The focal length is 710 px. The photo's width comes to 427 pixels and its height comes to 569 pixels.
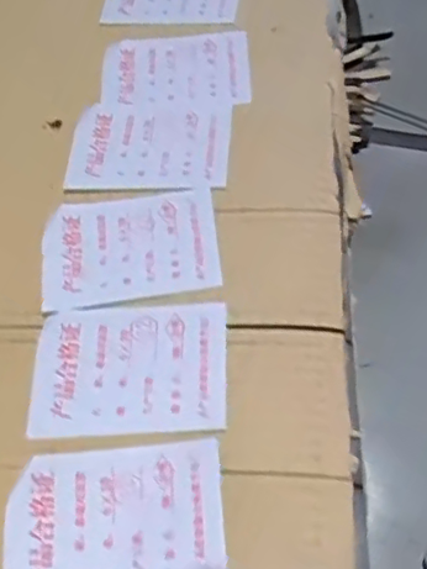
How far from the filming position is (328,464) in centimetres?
33.8

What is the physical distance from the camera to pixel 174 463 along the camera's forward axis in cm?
34.6

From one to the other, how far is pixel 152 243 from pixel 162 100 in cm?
12.5

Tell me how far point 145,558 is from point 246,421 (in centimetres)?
8.2

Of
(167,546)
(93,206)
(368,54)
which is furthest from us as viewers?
(368,54)

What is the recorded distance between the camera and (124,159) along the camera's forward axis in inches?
18.35

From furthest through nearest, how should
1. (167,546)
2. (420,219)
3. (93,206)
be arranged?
(420,219) > (93,206) > (167,546)

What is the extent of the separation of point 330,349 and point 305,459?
2.50 inches

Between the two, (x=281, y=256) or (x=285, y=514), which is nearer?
(x=285, y=514)

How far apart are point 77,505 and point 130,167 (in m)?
0.221

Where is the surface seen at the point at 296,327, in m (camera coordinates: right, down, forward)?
(0.046, 0.024, 0.384)

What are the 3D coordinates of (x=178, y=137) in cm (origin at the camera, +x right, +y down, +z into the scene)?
(-2.3, -9.6, 47.2)

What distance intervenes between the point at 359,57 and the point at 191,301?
4.930 feet

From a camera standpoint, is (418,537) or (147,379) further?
(418,537)

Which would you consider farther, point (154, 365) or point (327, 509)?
point (154, 365)

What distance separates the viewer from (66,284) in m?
0.412

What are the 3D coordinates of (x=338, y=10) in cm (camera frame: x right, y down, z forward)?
(9.3, -20.4, 53.9)

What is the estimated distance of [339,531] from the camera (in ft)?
1.048

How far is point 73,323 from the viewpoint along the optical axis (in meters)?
0.396

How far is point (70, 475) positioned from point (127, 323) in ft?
0.298

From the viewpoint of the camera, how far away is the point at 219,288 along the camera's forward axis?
0.402 m

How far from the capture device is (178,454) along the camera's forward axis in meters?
0.347

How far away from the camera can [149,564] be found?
320mm
